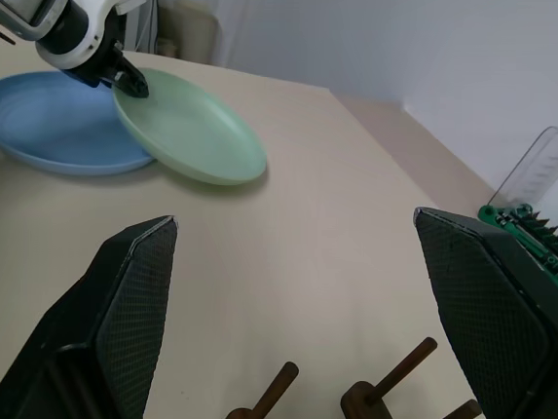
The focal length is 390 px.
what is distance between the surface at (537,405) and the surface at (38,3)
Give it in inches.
They're about 14.2in apart.
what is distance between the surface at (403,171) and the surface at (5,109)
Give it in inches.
They're about 21.4in apart.
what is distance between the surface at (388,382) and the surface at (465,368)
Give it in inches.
They're about 7.5in apart.
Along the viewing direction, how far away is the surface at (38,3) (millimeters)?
277mm or so.
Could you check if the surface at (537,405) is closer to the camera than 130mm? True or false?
true
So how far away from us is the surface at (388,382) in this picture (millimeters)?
Close to 250mm.
